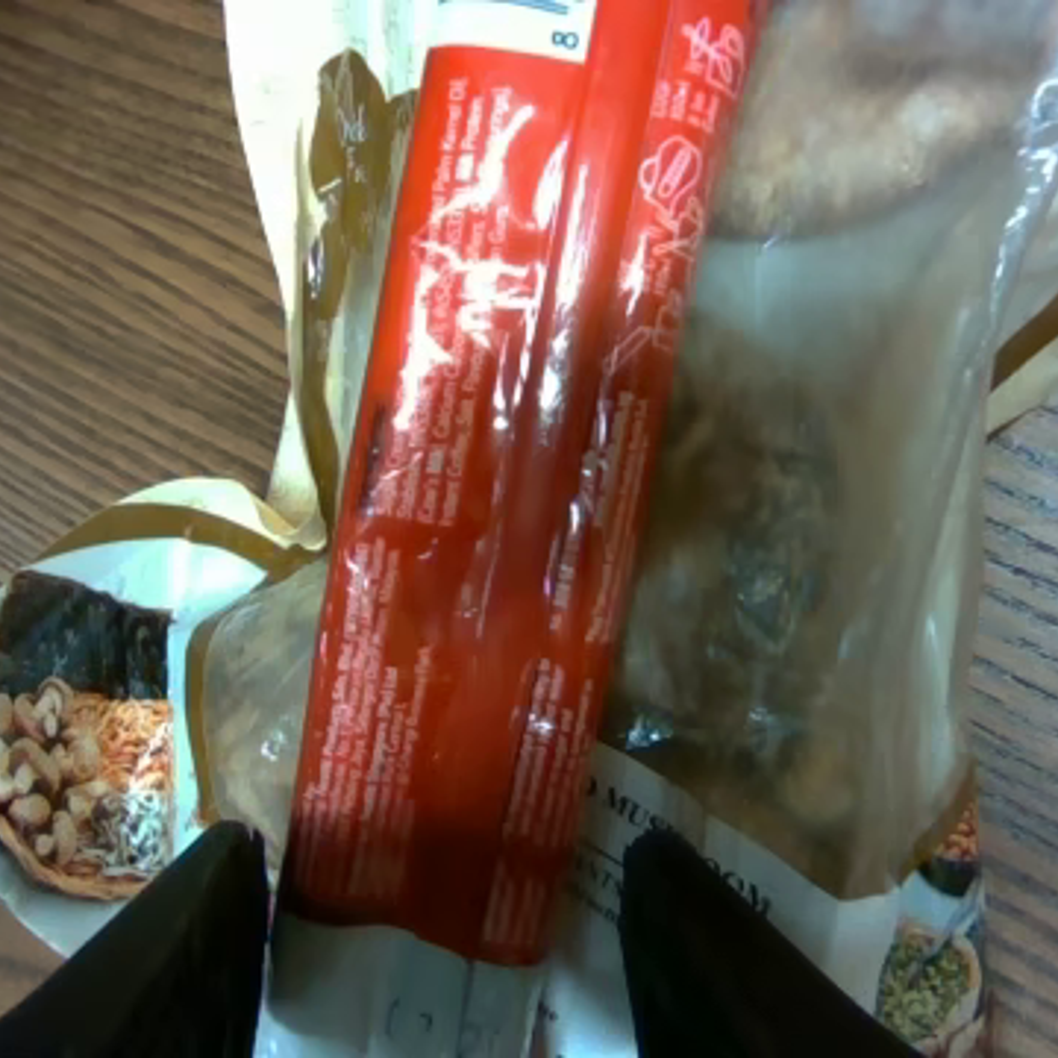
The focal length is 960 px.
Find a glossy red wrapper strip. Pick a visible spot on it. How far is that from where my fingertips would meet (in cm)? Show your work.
Where the fingertips would meet: at (451, 875), depth ≈ 9.5 cm
Glossy red wrapper strip: at (562, 148), depth ≈ 8.6 cm
Ahead = object depth − fingertip depth = 8.6 − 9.5 = -0.9 cm
Right of the fingertips ≈ 1.0 cm
Down from the fingertips ≈ -6.9 cm
Straight-line distance = √(ahead² + right² + down²) = √((-0.9)² + 1.0² + (-6.9)²) = 7.0 cm
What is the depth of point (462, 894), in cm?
8.9
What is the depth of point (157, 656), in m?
0.119
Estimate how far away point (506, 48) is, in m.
0.086
